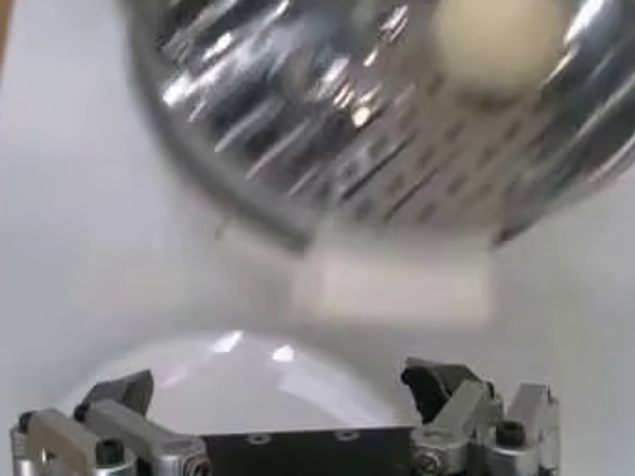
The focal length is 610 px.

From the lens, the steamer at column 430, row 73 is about 14.4 inches away.
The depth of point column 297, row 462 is 6.1 inches.
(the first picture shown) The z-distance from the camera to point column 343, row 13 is 14.4 inches.
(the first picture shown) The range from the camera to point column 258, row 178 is 12.4 inches.
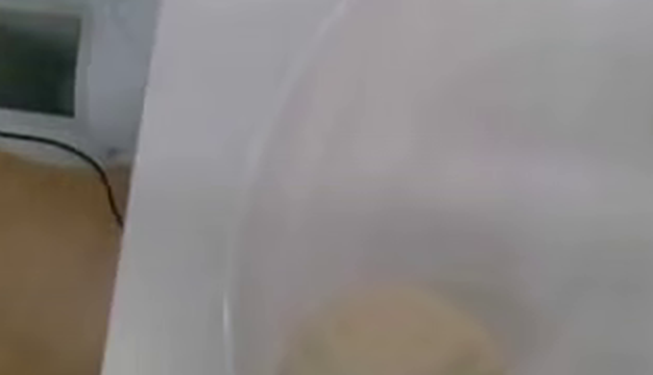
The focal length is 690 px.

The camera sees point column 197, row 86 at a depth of 10.8 inches.
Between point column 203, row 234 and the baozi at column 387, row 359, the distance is 3.4 inches.
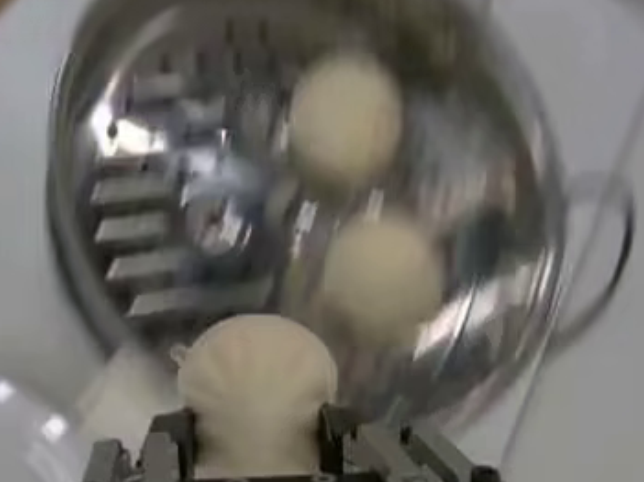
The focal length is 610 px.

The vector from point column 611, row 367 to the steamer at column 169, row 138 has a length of 21.5 inches.
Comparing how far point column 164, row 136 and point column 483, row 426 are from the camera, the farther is point column 483, row 426.
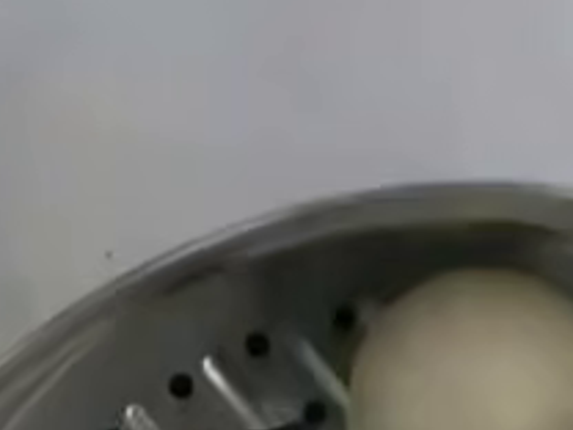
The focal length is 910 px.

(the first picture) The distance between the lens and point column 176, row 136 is 12.5 inches.
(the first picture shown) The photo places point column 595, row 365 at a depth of 20.1 inches.
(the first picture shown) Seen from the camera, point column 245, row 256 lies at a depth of 18.7 inches.
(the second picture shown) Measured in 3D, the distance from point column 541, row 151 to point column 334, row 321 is 3.8 inches.
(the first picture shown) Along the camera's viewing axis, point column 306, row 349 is 18.0 inches out.
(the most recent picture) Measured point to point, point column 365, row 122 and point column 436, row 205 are 8.6 inches apart.
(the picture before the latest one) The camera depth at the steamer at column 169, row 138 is 14.4 inches.
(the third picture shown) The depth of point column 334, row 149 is 15.5 inches.
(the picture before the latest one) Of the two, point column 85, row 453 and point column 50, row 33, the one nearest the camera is point column 85, row 453.
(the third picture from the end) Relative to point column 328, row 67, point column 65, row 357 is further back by 31.1 inches.
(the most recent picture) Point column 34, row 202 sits 15.7 inches from the camera.
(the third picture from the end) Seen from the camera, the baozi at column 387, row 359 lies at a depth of 9.0 inches.
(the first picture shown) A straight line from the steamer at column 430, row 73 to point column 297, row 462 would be 10.6 inches long.
